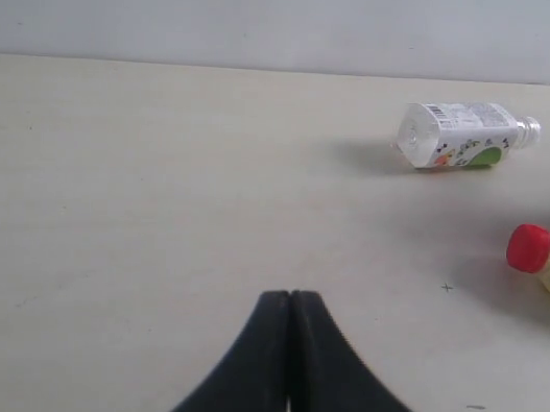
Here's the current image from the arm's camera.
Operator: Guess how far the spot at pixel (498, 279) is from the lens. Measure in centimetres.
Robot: It's roughly 45.2 cm from the lens.
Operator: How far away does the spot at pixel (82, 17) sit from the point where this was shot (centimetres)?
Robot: 58.1 cm or so.
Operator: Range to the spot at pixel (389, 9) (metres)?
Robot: 0.674 m from the camera.
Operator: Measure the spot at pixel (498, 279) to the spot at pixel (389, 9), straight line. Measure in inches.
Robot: ~15.6 in
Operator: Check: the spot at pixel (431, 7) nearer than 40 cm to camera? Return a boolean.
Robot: false
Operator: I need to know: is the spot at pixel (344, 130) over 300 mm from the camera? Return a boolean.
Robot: true
